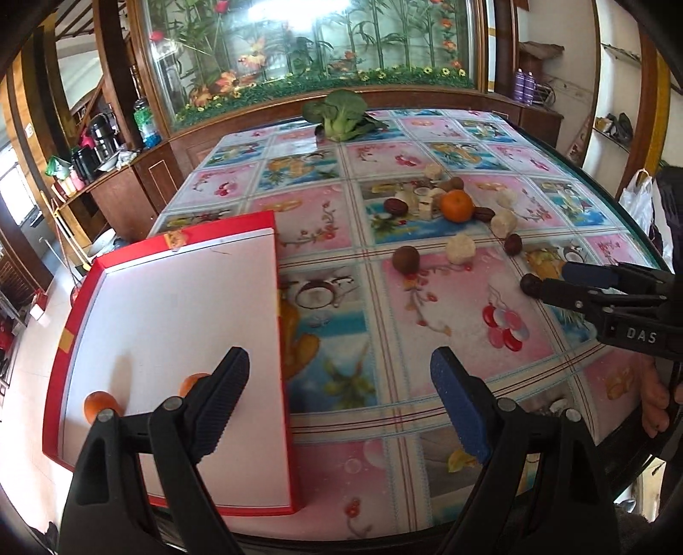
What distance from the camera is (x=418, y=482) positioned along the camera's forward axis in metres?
0.113

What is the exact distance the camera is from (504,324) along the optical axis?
17.4 cm

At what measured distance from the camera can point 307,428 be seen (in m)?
0.144

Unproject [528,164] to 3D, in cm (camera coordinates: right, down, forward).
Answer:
(35.6, -21.9, 35.9)

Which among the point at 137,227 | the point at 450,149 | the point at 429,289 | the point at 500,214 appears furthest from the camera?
the point at 137,227

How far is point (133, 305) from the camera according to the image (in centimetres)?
21.4

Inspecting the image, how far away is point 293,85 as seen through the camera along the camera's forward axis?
1036mm

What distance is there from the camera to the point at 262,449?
13.2 cm

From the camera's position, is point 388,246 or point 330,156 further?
point 330,156

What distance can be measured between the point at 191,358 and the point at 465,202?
28.9 centimetres

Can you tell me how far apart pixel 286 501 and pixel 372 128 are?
0.548m

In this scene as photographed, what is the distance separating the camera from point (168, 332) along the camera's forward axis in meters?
0.192

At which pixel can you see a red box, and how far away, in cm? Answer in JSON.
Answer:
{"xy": [242, 299], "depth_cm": 21.4}

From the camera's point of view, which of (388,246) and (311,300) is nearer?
(311,300)

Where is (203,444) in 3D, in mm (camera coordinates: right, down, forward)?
(-41, 49, 60)

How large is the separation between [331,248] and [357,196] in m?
0.096

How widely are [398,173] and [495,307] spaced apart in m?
0.232

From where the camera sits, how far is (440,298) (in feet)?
0.652
